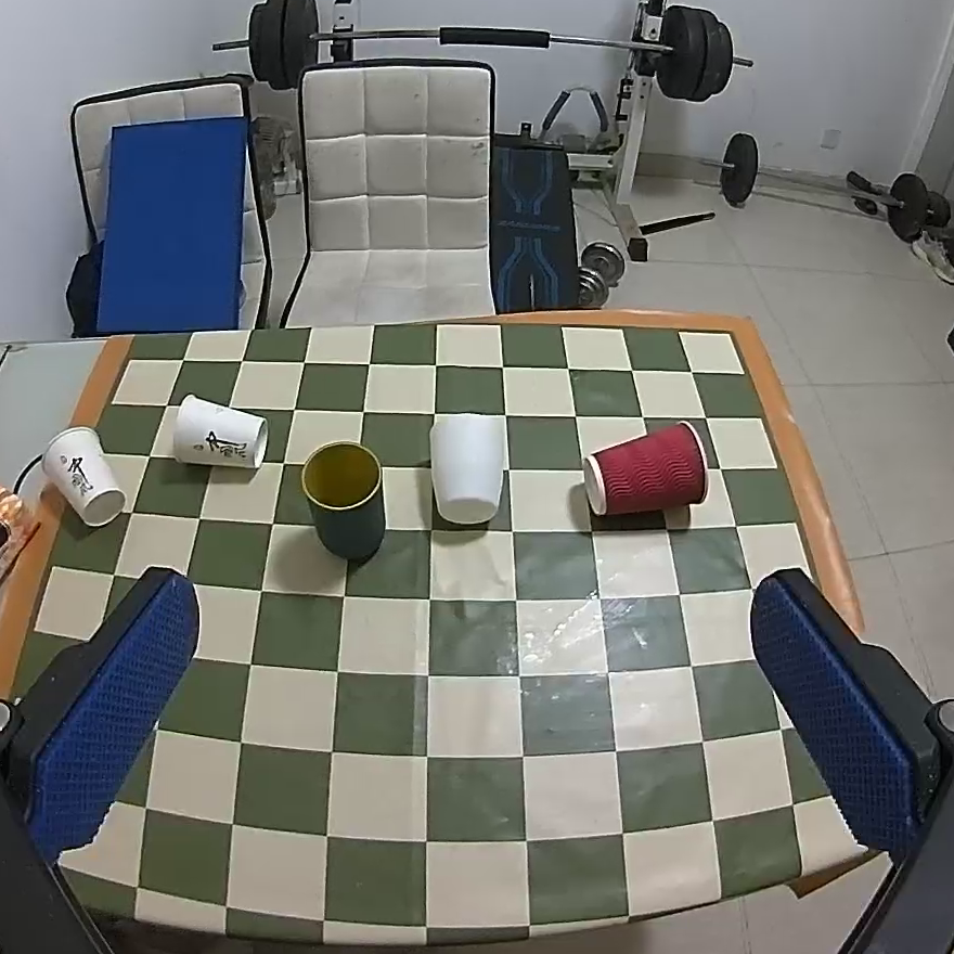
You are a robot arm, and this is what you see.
Suppose wrapping paper unrolled sideways across the frame reached the dark green cup at (344, 475) first and the printed white cup at (78, 469) second. Which edge, left or right, did it start at?
right

If the dark green cup at (344, 475) tows the red ribbed cup at (656, 469) behind it, which way is the pair heading in the image, right or left?
left

If the picture were reflected across its vertical centre line, is the printed white cup at (78, 469) then to the right or left of the red ribbed cup at (656, 469)?
right

